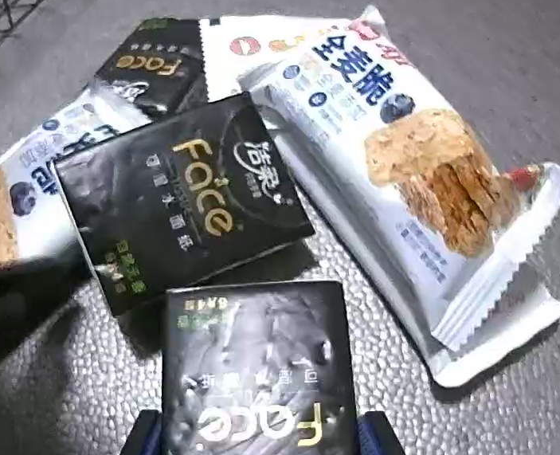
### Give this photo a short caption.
Tissue packs and snack packets on a grey surface

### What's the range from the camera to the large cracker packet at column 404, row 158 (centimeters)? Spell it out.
Thirteen centimetres.

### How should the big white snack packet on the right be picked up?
Grip it gently so the brittle snack inside doesn't get crushed.

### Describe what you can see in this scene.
Several black packs with gold "Face" lettering lie among white snack packets on a textured grey surface. The packet on the right has blue Chinese characters and a picture of a brown, crumbly snack with blueberries. One black pack is at the bottom edge, between the tips of the gripper.

